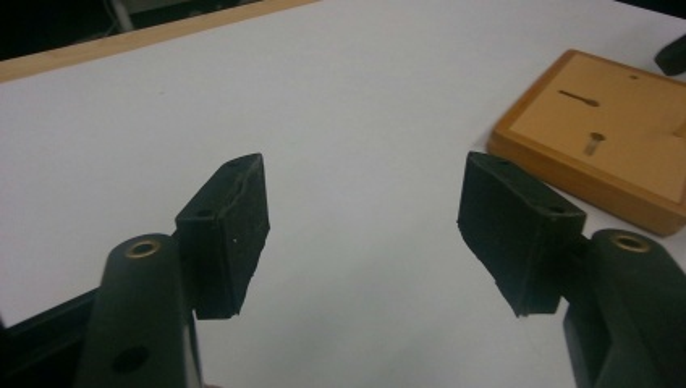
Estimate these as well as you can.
Give an estimate of the distance between the spot at pixel (41, 84) and the spot at pixel (7, 227). Measure in cm. Digits only. Answer: 17.0
Can you tell how far the spot at pixel (558, 36) is from the camera (cm)? Digits only. Answer: 41.6
Say the depth of the spot at pixel (7, 227). Measure in cm. Digits only. Answer: 20.1
Which is farther from the spot the photo was taken from, the spot at pixel (156, 332) or the spot at pixel (261, 65)? Answer: spot at pixel (261, 65)
depth from camera for the spot at pixel (41, 84)
Measure in cm. Digits only. Answer: 30.5
Work out how far the spot at pixel (224, 57) is from the camera's viewpoint. Measure in cm. Digits only. Answer: 34.9
Tell me if the spot at pixel (314, 34) is nearer to the camera than 89 cm. Answer: yes
